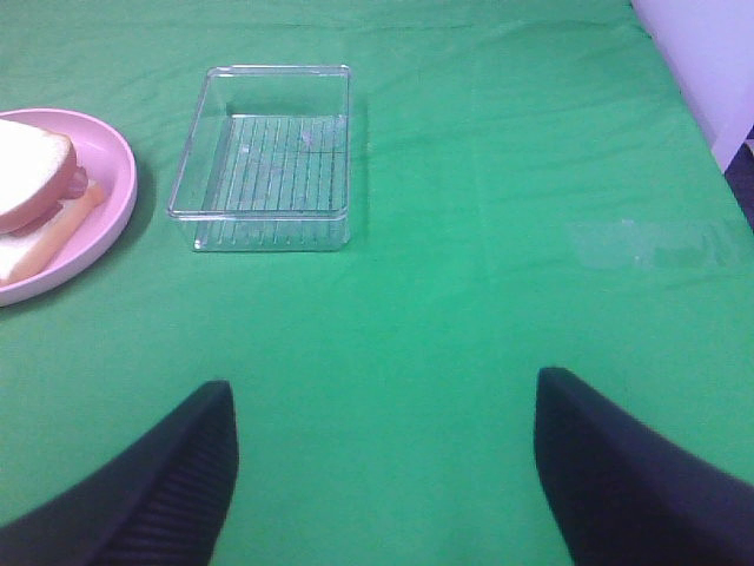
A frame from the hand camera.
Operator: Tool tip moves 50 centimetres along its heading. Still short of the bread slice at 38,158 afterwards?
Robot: no
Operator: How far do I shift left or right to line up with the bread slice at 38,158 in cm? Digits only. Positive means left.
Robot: 25
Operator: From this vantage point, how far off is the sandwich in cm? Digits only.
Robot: 44
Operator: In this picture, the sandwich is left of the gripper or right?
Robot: left
